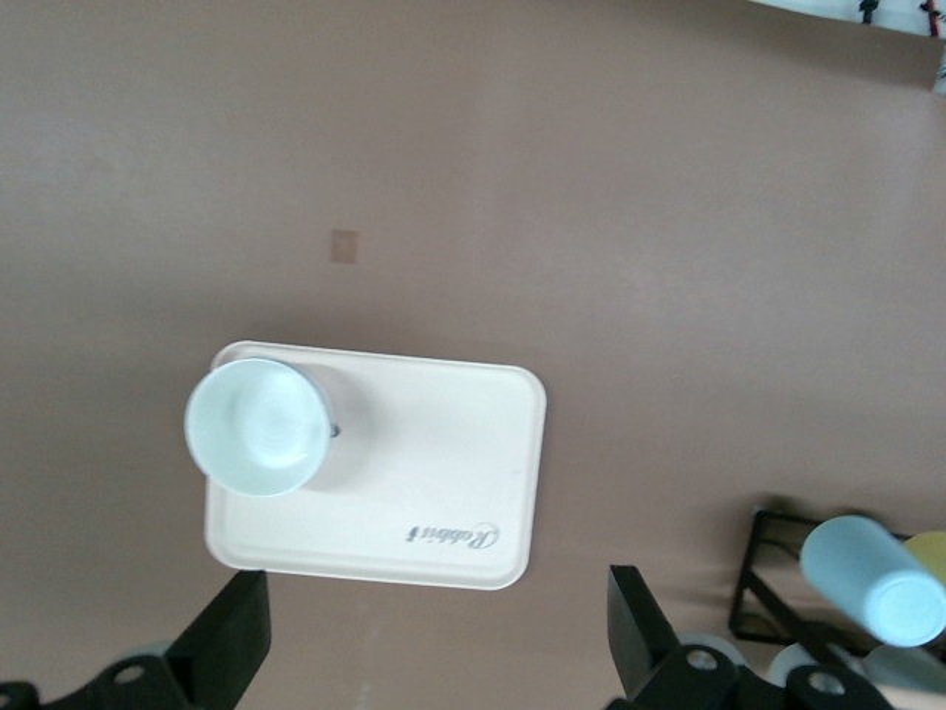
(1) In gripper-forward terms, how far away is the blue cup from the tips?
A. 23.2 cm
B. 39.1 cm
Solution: A
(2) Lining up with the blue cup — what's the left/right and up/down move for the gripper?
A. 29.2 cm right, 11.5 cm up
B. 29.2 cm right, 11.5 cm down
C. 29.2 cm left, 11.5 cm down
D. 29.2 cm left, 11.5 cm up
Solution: B
